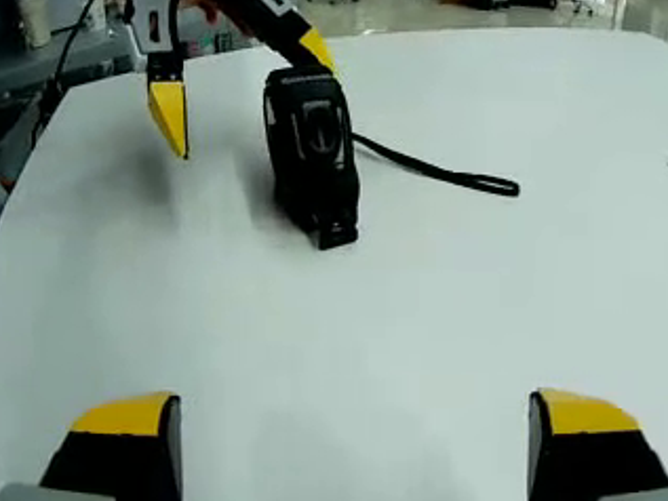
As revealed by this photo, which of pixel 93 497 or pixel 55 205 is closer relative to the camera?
pixel 93 497

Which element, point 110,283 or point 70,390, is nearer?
point 70,390

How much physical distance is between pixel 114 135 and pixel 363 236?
0.274 meters

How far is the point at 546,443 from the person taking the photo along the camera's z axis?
0.083 meters

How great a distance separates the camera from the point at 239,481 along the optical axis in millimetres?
160

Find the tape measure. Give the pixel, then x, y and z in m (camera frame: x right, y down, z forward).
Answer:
(310, 148), at (-0.013, -0.057, 0.244)

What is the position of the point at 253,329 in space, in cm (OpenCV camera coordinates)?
(-4.0, 4.0, 21.8)

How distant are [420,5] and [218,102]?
422.8 cm

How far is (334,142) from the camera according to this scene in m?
0.245

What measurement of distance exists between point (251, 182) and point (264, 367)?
0.155 m

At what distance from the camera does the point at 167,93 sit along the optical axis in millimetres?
259

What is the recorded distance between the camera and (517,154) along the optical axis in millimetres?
337

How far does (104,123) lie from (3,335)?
274mm

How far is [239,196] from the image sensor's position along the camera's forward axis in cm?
30.1

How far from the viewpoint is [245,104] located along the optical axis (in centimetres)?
42.0

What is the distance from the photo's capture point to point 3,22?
3.187 ft

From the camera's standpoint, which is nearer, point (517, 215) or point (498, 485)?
point (498, 485)

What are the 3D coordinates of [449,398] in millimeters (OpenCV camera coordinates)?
(50, 67, 186)
